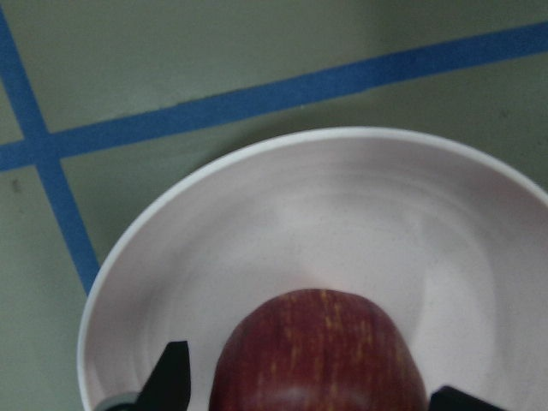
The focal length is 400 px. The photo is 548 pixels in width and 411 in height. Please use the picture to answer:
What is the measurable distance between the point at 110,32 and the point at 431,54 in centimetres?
11.1

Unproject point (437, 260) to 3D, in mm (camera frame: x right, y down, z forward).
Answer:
(63, 22, 156)

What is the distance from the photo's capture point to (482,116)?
0.144m

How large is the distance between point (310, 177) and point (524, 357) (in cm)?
11.8

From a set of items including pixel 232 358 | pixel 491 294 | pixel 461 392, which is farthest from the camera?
pixel 491 294

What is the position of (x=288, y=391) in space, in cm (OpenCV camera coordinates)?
(0.3, 5.3, 11.2)

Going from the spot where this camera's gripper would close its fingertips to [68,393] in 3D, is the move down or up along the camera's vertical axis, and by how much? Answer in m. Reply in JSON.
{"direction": "down", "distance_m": 0.030}

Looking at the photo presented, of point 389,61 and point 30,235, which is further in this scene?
point 30,235

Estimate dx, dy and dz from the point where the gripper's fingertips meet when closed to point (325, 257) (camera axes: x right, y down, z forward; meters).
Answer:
(0.007, -0.038, -0.004)

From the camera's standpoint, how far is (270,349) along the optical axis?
124mm

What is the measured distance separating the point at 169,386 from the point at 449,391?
0.078 meters

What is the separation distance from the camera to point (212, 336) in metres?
0.167

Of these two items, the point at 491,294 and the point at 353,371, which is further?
the point at 491,294

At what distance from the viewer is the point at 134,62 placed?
5.48 inches

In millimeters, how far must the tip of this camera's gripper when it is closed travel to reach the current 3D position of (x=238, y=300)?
34

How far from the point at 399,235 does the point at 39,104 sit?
14.3 cm

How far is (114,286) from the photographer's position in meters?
0.139

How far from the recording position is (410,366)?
130 millimetres

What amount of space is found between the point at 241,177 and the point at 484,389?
0.142m

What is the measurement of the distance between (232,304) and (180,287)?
2.2cm

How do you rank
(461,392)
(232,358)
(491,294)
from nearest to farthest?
(461,392) → (232,358) → (491,294)

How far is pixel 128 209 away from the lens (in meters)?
0.156

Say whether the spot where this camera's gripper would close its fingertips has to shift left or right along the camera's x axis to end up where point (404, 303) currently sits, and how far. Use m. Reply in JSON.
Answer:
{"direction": "right", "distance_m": 0.040}

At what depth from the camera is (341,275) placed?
0.159 m

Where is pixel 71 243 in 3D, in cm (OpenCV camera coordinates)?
(-8.4, 1.6, 16.1)

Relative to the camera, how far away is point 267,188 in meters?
0.141

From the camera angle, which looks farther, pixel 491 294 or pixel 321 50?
pixel 491 294
